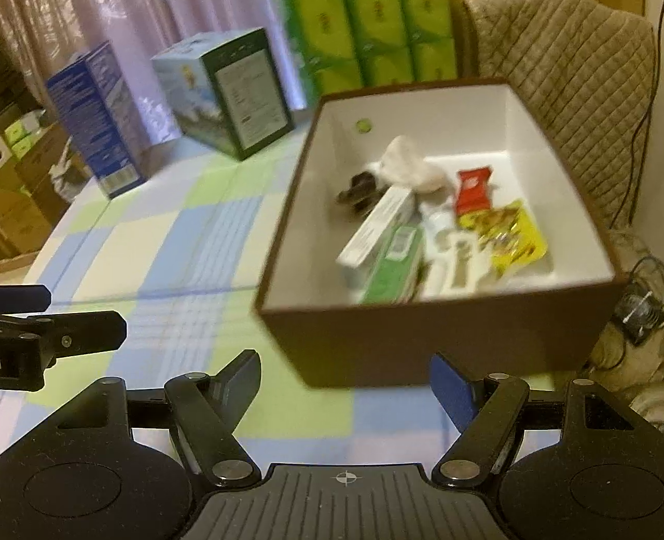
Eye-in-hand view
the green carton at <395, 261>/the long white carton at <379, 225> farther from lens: the long white carton
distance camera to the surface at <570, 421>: 6 centimetres
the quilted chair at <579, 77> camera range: 56 centimetres
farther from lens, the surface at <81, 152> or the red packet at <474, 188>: the surface at <81, 152>
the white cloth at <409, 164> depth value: 43 centimetres
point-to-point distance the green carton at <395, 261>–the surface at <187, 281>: 28 centimetres
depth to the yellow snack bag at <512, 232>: 37 centimetres
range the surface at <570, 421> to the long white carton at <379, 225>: 34 centimetres
